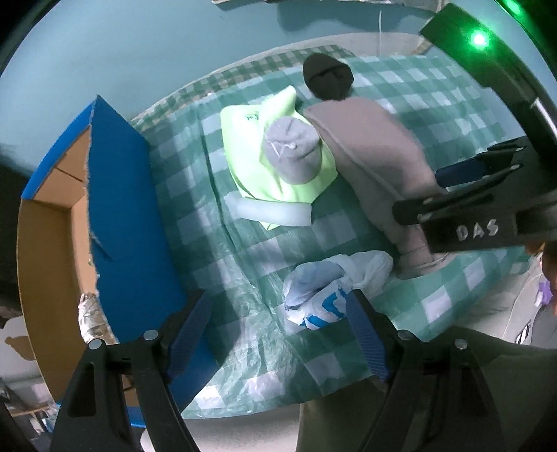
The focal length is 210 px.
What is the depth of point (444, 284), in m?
0.172
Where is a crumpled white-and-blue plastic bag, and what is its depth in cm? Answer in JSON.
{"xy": [331, 289], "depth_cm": 14.4}
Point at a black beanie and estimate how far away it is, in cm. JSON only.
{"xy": [327, 80], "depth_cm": 18.7}
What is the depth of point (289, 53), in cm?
63.3
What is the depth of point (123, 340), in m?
0.086
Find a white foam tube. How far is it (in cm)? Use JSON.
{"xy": [272, 212], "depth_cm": 19.1}
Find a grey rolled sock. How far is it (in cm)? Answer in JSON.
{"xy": [292, 153], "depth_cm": 16.8}
